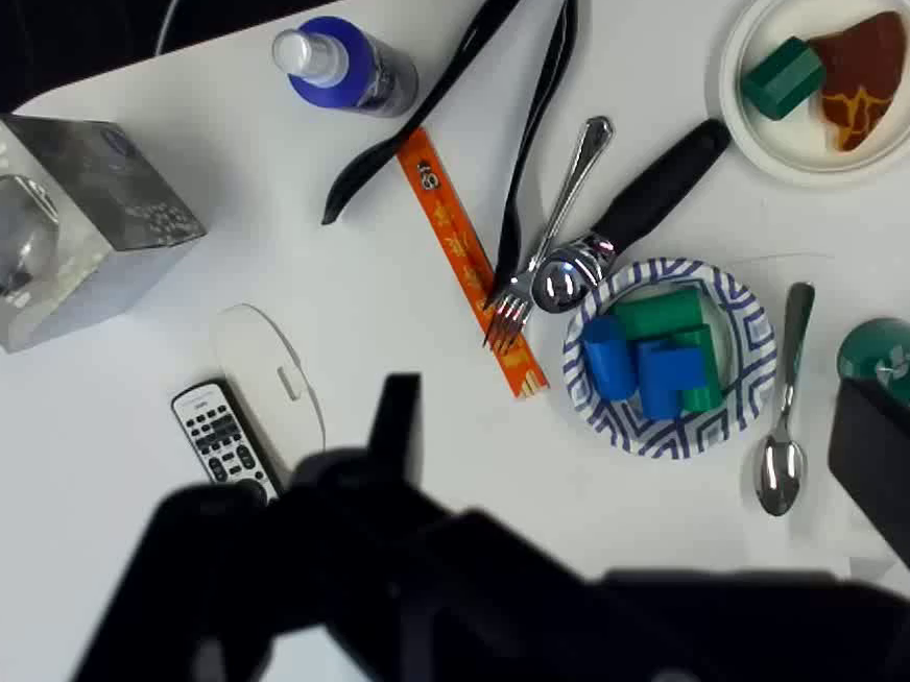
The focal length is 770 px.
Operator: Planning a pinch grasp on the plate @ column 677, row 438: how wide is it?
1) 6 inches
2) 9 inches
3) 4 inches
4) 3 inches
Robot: 1)
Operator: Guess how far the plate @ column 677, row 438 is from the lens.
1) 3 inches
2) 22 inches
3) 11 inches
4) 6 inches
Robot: 2)
